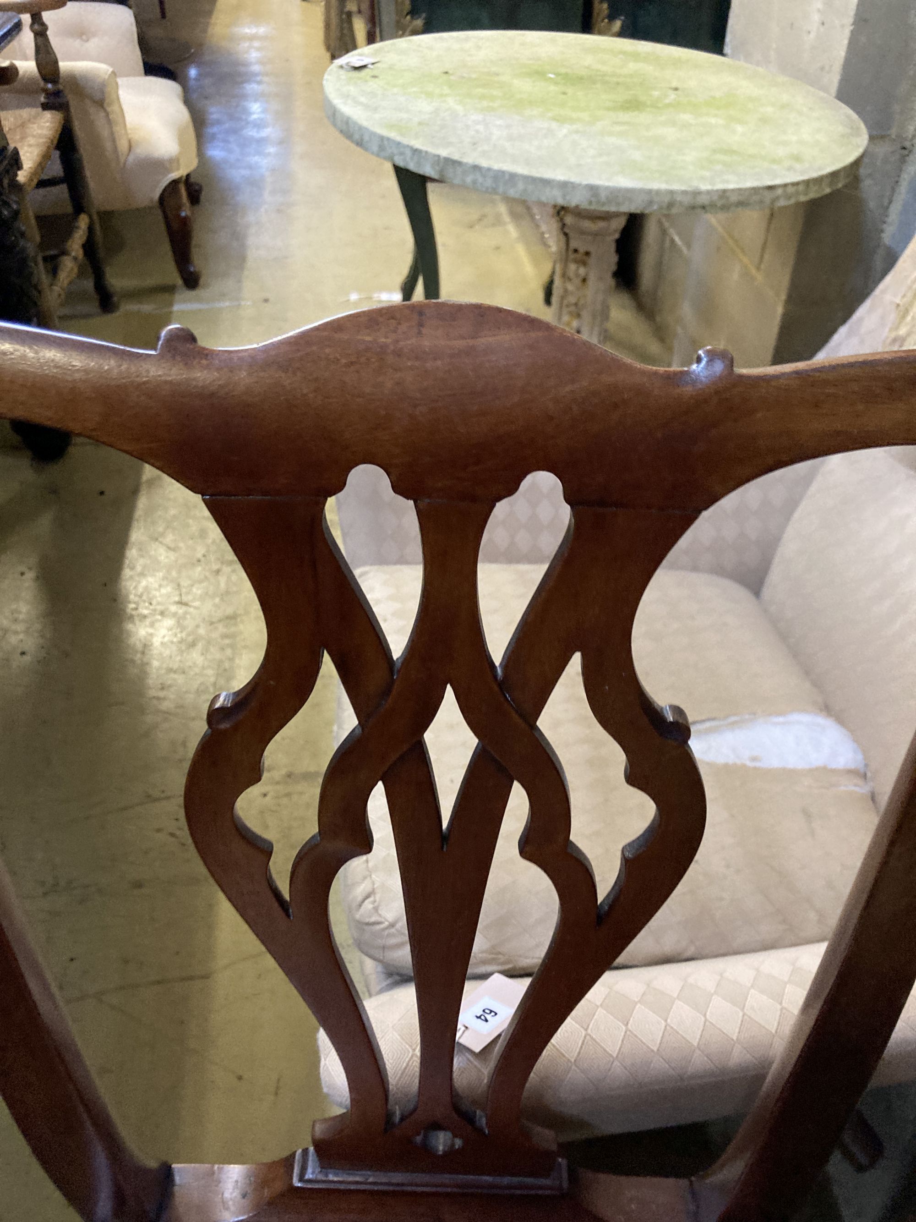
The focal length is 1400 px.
Prompt: What is the range offset of the green painted table leg @ (420, 235) behind point (344, 594)? In feet, please.
Response: 4.8 ft.

Prompt: The small white paper tag @ (489, 1011) and the table pedestal: which is further from the camera?
Response: The table pedestal.

Prompt: How far is the sofa cushion @ (749, 803) from me, looking through this camera? In feet, please.
Response: 4.5 ft.

Prompt: Find the distance between the oval green marble table top and the camera. In feet, please.
Response: 6.2 ft.

Prompt: Compute the depth of point (127, 506) in camera coordinates. In feet, please.
Response: 7.6 ft.

Prompt: From the camera, how far is point (89, 822)? In feet, please.
Response: 5.9 ft.

Prompt: What is the depth value of point (46, 380)? In feet, please.
Response: 3.1 ft.

Prompt: How far is the green painted table leg @ (420, 235) to the sofa cushion @ (749, 803)? In feet, please.
Response: 4.6 ft.

